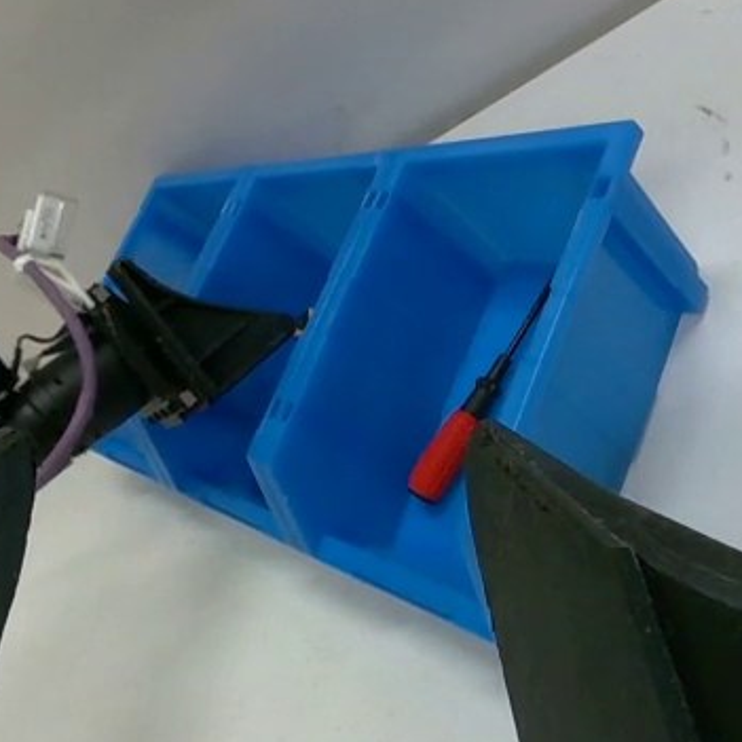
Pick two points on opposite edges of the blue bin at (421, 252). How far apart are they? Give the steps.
True size ≈ 24.0 cm
Opposite edges: (288, 541), (478, 140)
Size in the image = √((478 - 288)² + (541 - 140)²) = 444 px
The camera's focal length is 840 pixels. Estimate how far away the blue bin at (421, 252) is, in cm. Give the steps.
Depth = focal length · true size / size in the image = 840 · 24.0 / 444 = 45.4 cm
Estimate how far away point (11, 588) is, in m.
0.137
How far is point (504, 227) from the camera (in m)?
0.481
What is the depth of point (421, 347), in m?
0.497
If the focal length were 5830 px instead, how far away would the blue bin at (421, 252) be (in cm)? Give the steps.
Depth = focal length · true size / size in the image = 5830 · 24.0 / 444 = 315.1 cm
